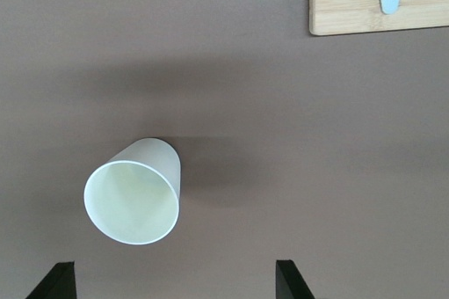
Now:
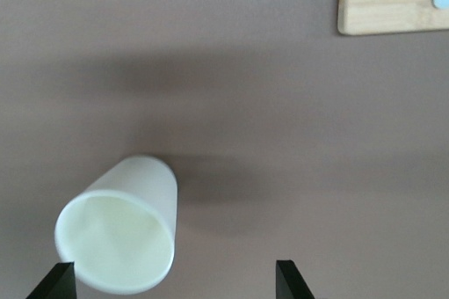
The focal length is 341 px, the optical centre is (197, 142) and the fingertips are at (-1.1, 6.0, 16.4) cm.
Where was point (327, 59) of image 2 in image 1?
[302, 55]
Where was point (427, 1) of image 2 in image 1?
[377, 8]
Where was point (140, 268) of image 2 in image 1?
[150, 227]
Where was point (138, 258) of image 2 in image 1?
[149, 220]
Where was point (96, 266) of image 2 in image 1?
[115, 225]
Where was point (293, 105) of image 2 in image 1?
[275, 95]
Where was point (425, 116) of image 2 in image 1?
[385, 102]
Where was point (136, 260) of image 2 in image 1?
[147, 221]
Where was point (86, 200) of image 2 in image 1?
[108, 167]
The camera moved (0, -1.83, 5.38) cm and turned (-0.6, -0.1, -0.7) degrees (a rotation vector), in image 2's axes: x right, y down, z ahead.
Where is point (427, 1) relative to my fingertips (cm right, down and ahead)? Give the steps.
In image 1: (377, 8)
Lens distortion: small
Corrected for the turn = (377, 8) rotated by (0.6, 0.1, 0.7) degrees = (380, 6)
Shift in x = 380 - 427 = -47 px
Pixels from centre = 380 - 197 = 183 px
Depth = (focal length × move right - pixels from centre × move ahead) / shift = (341 × 0 - 183 × 5.38) / (-47) = (0 - 984.54) / (-47) = -984.54 / (-47) = 20.9 cm
Right of the camera ≈ 14.2 cm
Down from the camera ≈ -8.8 cm
Offset = (right, down, depth) - fingertips = (14.2, -8.8, 20.9) - (-1.1, 6.0, 16.4) = (15.3, -14.8, 4.5) cm
Between the fingers? no
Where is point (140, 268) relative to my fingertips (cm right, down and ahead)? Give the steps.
In image 1: (150, 227)
Lens distortion: small
Corrected for the turn = (150, 227) rotated by (0.6, 0.1, 0.7) degrees = (150, 223)
Shift in y = 223 - 268 = -45 px
Pixels from centre = 223 - 142 = 81 px
Depth = (focal length × move down - pixels from centre × move ahead) / shift = (341 × (-1.83) - 81 × 5.38) / (-45) = (-624.03 - 435.78) / (-45) = -1059.81 / (-45) = 23.6 cm
Right of the camera = (x - centre x) × depth / focal length = (140 - 197) × 23.6 / 341 = -3.9 cm
Down from the camera = (y - centre y) × depth / focal length = (268 - 142) × 23.6 / 341 = 8.7 cm
Offset = (right, down, depth) - fingertips = (-3.9, 8.7, 23.6) - (-1.1, 6.0, 16.4) = (-2.8, 2.7, 7.2) cm
Between the fingers? no
